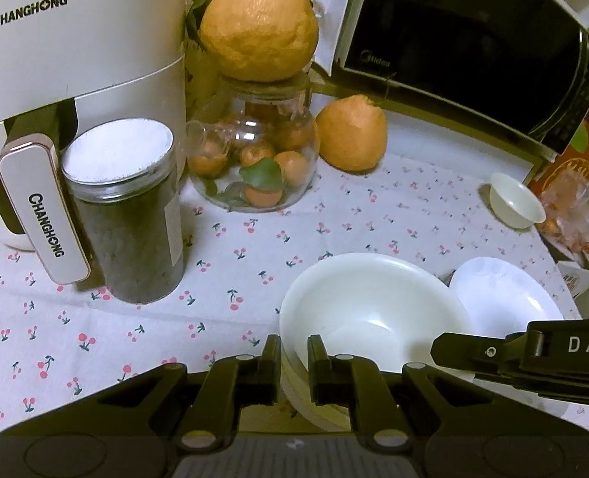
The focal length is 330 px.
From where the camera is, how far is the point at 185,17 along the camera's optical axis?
21.0 centimetres

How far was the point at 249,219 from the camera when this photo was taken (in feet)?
1.008

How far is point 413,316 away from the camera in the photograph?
0.660 feet

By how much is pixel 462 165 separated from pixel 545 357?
50.4 cm

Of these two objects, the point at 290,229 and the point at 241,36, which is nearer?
the point at 241,36

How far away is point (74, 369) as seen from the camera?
179 mm

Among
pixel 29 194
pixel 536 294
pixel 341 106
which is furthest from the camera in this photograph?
pixel 341 106

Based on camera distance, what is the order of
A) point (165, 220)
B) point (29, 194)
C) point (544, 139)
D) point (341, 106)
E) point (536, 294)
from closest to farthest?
point (29, 194) → point (165, 220) → point (536, 294) → point (341, 106) → point (544, 139)

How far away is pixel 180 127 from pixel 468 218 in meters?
0.382

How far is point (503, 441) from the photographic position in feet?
0.154

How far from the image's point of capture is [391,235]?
1.138 ft

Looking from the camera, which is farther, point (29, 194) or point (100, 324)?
point (100, 324)

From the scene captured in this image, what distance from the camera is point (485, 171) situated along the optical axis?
52.4cm

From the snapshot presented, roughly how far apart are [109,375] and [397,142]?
0.487 meters

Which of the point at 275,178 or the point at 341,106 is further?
the point at 341,106

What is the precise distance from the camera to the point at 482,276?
286mm

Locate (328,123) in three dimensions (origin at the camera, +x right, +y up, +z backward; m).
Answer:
(0.042, 0.141, -0.380)

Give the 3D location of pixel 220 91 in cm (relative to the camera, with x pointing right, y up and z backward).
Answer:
(-6.6, 13.4, -26.6)

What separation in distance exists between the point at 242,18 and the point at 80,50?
0.112 metres

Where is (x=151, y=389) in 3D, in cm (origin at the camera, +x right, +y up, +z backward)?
(-4.0, -4.1, -7.6)

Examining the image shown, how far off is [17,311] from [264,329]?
214 mm

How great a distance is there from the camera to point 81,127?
0.587 ft

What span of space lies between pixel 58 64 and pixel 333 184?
1.008ft
